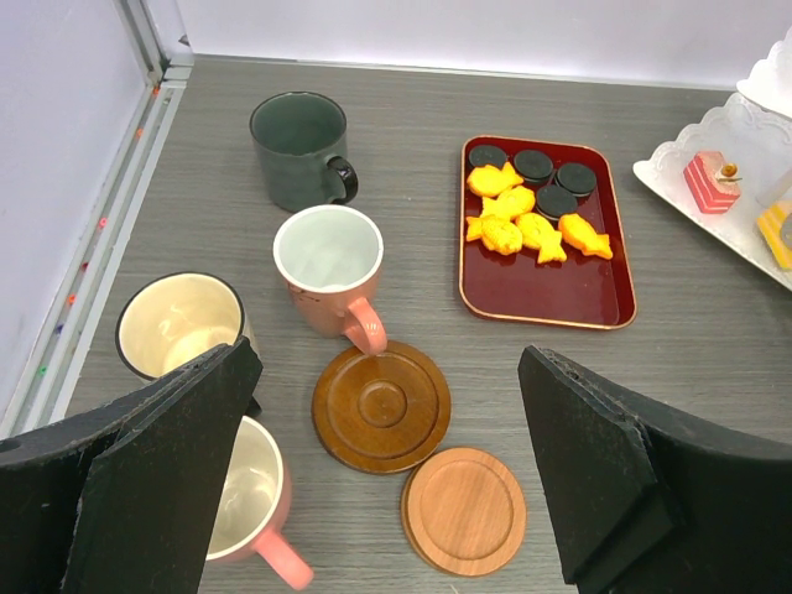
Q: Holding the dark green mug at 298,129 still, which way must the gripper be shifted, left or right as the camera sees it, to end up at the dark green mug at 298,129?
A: left
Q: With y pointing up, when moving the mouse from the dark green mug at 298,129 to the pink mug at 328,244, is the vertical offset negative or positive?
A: negative
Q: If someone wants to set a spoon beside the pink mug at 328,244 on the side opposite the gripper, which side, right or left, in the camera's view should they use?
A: left
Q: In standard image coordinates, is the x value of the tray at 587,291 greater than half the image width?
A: yes
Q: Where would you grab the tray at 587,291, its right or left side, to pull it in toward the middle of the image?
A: left
